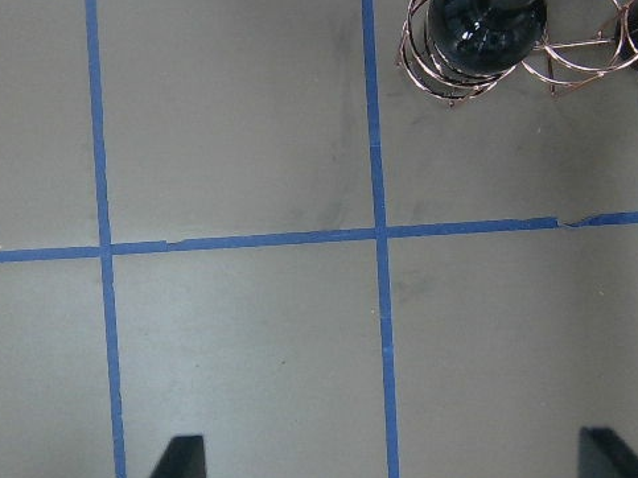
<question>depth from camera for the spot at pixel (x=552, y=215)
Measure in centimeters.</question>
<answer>52.2 centimeters, roughly.</answer>
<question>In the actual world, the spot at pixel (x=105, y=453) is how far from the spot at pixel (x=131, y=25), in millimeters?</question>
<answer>383 millimeters or so.</answer>
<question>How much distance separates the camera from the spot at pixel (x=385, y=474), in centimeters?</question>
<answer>I'd estimate 55.0 centimeters.</answer>
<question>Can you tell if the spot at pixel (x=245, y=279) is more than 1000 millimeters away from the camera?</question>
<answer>No</answer>
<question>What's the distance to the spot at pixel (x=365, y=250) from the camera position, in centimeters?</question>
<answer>Somewhere near 53.7 centimeters.</answer>
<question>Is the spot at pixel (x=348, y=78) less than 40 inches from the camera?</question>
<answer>Yes</answer>
